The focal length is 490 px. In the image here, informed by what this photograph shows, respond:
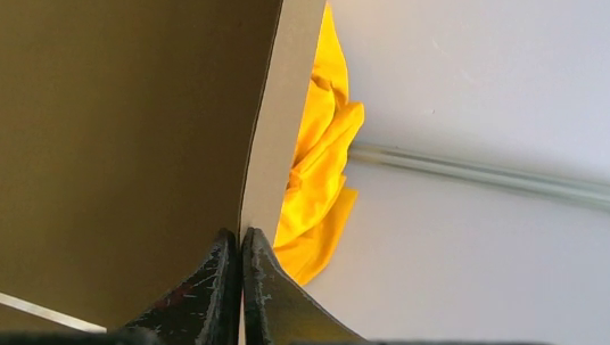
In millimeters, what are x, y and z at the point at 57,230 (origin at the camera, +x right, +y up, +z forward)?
(-114, -27, 216)

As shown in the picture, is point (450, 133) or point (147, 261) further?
point (450, 133)

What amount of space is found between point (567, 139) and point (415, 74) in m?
0.246

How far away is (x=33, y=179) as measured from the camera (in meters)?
0.220

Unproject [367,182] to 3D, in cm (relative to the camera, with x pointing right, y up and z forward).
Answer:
(10.9, -1.8, 90.2)

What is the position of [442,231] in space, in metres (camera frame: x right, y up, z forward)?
(0.219, -0.096, 0.825)

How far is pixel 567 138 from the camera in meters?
0.781

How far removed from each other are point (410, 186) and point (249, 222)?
765 millimetres

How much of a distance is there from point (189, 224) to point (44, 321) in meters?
0.086

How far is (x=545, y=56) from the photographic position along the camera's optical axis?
0.686m

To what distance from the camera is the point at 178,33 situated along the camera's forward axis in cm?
21.1

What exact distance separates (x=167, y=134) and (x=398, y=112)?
0.674m

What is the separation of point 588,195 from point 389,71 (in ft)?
1.220

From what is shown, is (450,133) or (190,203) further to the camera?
(450,133)

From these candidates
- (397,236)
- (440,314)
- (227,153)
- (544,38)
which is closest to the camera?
(227,153)

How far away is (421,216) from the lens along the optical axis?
2.773 ft

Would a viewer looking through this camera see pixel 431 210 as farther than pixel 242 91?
Yes

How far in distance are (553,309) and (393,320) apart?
22.1cm

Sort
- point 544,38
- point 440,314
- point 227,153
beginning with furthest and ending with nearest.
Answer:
1. point 440,314
2. point 544,38
3. point 227,153

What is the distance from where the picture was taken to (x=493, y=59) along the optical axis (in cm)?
71.3

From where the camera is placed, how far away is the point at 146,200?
209 millimetres

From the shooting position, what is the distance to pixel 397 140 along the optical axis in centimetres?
89.2

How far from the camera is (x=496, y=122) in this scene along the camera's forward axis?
798 millimetres
